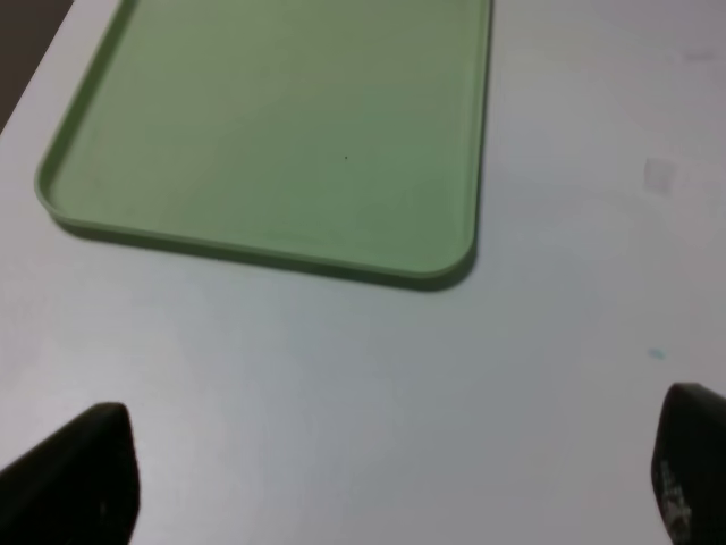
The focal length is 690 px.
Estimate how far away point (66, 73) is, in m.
0.477
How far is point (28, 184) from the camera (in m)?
0.425
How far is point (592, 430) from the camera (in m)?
0.363
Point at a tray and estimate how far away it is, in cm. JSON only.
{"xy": [285, 126], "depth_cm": 45.9}
